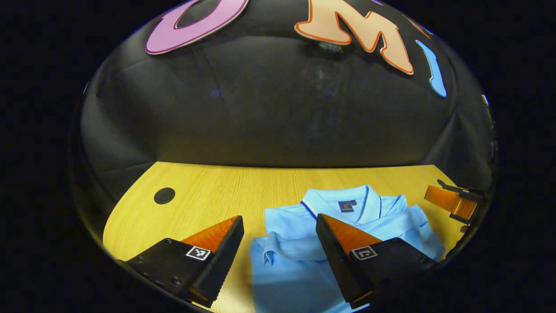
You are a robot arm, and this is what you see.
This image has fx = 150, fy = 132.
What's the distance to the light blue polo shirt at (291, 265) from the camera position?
About 12.3 cm.

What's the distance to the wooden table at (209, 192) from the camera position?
About 24.5 cm.

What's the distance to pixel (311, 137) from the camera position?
About 28.8 cm.

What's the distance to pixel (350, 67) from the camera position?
About 19.9 cm.

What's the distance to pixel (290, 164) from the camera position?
About 32.8 cm.

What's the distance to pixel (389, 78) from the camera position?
About 20.0 cm.

